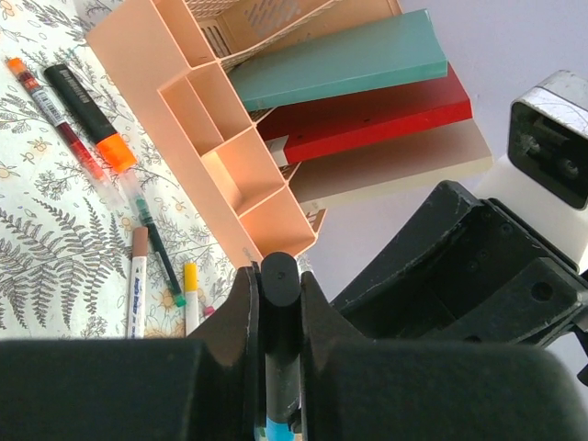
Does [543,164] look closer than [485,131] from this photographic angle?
Yes

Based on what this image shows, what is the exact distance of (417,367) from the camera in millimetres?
32

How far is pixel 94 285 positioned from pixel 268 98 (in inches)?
10.74

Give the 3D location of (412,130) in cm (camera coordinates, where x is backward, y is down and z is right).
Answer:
(-44.5, -10.0, 13.3)

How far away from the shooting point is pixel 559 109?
145 millimetres

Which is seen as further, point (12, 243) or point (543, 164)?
point (12, 243)

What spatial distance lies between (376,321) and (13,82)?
13.20 inches

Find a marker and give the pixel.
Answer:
(281, 277)

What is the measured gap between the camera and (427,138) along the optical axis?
0.506 m

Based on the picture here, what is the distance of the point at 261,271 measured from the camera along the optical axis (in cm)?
12.6

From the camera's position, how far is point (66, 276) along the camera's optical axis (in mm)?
299

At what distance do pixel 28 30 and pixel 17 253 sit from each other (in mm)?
207

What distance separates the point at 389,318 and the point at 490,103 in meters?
0.554

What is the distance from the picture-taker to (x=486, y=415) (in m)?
0.030

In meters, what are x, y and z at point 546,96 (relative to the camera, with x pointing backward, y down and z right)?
(-0.150, -0.047, 0.096)

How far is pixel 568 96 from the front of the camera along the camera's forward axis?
14.7cm

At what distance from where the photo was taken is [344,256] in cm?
74.0
